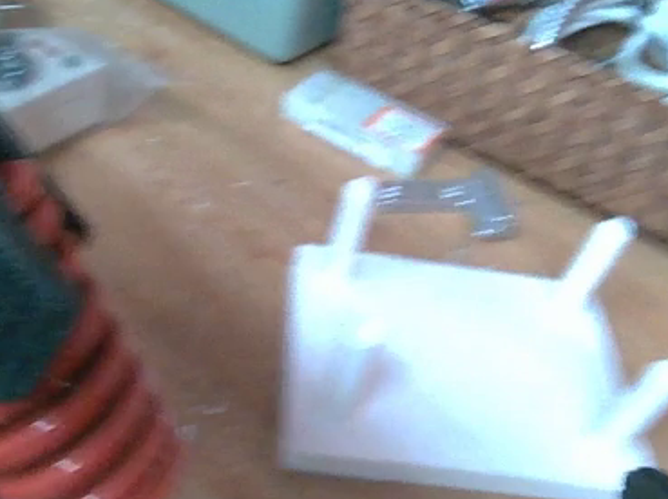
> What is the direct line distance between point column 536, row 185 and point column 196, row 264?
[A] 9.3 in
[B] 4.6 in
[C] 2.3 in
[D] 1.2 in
A
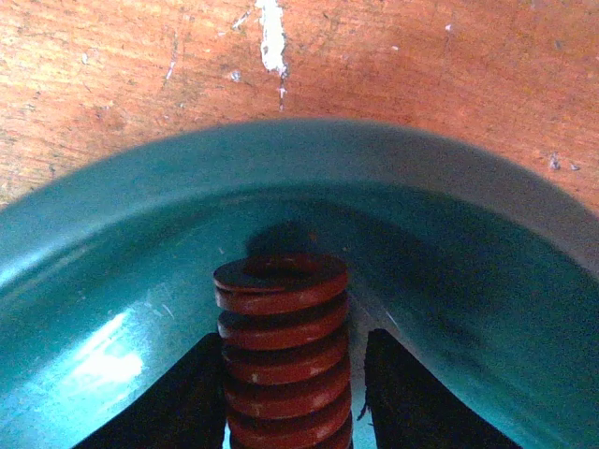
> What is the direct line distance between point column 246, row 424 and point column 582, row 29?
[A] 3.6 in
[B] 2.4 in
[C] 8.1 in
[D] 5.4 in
D
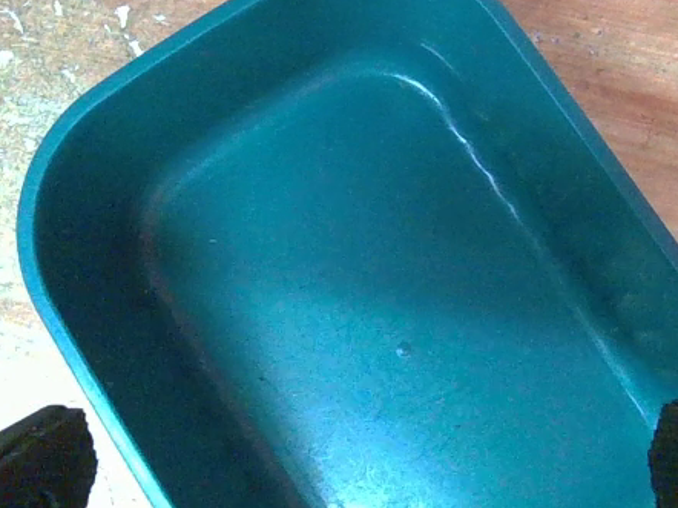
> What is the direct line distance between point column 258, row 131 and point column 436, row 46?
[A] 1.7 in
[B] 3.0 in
B
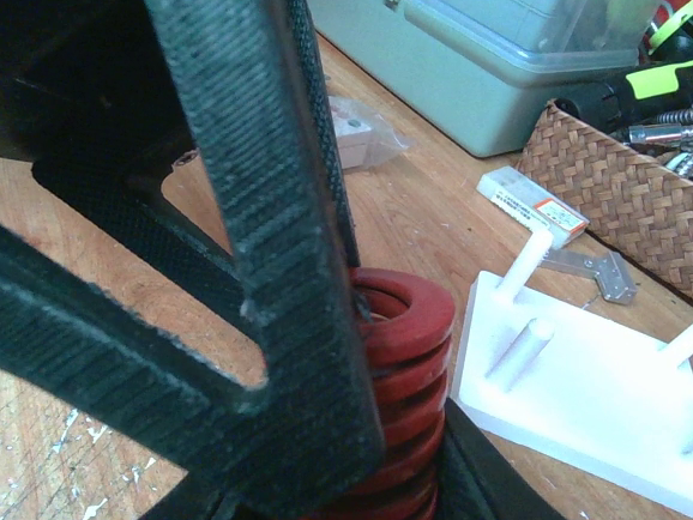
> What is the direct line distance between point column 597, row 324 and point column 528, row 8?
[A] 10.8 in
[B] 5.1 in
A
